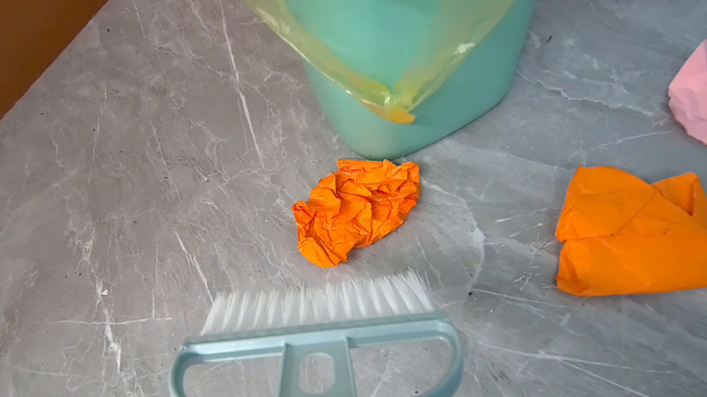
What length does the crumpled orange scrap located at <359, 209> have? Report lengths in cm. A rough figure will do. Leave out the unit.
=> 12
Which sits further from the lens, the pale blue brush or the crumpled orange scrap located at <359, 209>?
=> crumpled orange scrap
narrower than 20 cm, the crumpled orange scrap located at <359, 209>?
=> Yes
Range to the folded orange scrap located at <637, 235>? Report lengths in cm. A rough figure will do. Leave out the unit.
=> 27
